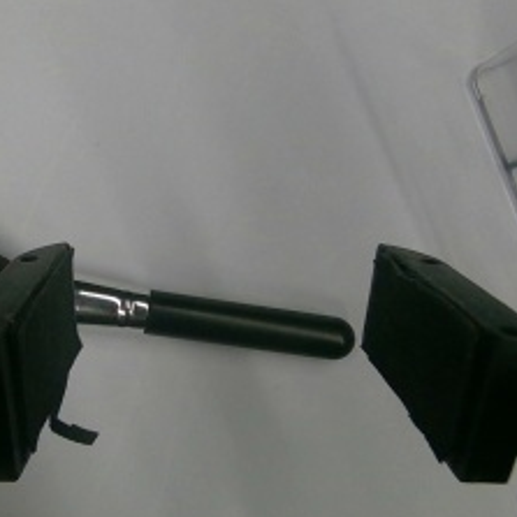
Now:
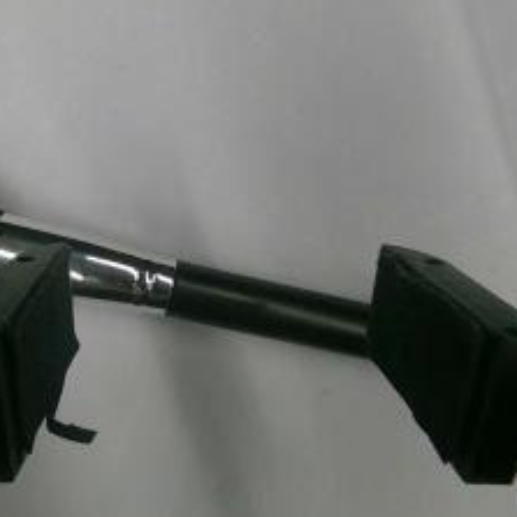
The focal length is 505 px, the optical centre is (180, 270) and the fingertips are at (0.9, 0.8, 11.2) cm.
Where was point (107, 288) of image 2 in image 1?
[97, 314]
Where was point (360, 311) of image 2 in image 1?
[327, 323]
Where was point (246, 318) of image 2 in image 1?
[221, 333]
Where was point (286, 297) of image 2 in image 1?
[255, 314]
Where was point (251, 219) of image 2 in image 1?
[213, 254]
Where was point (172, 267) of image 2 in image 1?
[147, 295]
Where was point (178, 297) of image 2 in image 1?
[154, 318]
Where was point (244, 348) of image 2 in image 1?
[221, 360]
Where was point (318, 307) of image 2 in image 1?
[287, 321]
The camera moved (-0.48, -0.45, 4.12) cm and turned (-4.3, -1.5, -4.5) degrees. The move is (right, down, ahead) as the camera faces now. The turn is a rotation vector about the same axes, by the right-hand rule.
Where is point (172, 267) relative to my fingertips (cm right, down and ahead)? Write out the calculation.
In image 1: (147, 295)
Lens distortion: small
Corrected for the turn = (147, 295) rotated by (4.3, 1.5, 4.5) degrees = (160, 255)
Disparity in x = 160 - 172 = -12 px
Pixels from centre = 160 - 180 = -20 px
Depth = (focal length * move right - pixels from centre * move ahead) / disparity = (505 * (-0.48) - (-20) * 4.12) / (-12) = (-242.4 - (-82.4)) / (-12) = -160 / (-12) = 13.3 cm
Right of the camera = (x - centre x) * depth / focal length = (172 - 180) * 13.3 / 505 = -0.2 cm
Down from the camera = (y - centre y) * depth / focal length = (267 - 270) * 13.3 / 505 = -0.1 cm
From the fingertips = (right, down, depth) - fingertips = (-0.2, -0.1, 13.3) - (0.9, 0.8, 11.2) = (-1.1, -0.9, 2.1) cm
Would closing now pinch that exact spot? no
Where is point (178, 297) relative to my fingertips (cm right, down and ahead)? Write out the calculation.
In image 1: (154, 318)
Lens distortion: small
Corrected for the turn = (154, 318) rotated by (4.3, 1.5, 4.5) degrees = (165, 278)
Disparity in y = 278 - 297 = -19 px
Pixels from centre = 278 - 270 = 8 px
Depth = (focal length * move down - pixels from centre * move ahead) / disparity = (505 * (-0.45) - 8 * 4.12) / (-19) = (-227.25 - 32.96) / (-19) = -260.21 / (-19) = 13.7 cm
Right of the camera = (x - centre x) * depth / focal length = (178 - 180) * 13.7 / 505 = -0.1 cm
Down from the camera = (y - centre y) * depth / focal length = (297 - 270) * 13.7 / 505 = 0.7 cm
From the fingertips = (right, down, depth) - fingertips = (-0.1, 0.7, 13.7) - (0.9, 0.8, 11.2) = (-1.0, -0.1, 2.5) cm
Would closing now pinch that exact spot? no
